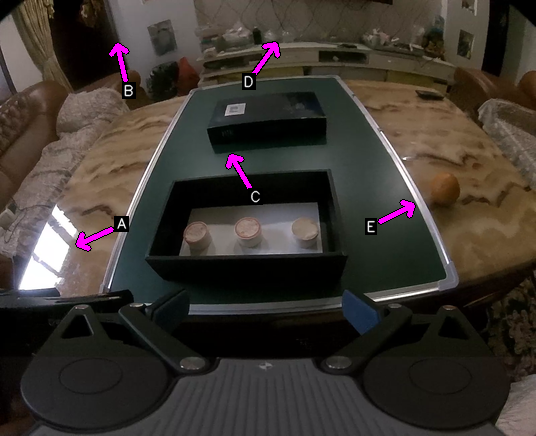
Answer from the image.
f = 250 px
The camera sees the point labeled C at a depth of 52 centimeters.
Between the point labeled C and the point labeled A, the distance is 40 centimeters.
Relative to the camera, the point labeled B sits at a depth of 156 centimeters.
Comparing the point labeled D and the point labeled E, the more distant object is the point labeled D.
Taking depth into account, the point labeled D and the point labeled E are 201 centimeters apart.
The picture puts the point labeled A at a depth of 44 centimeters.
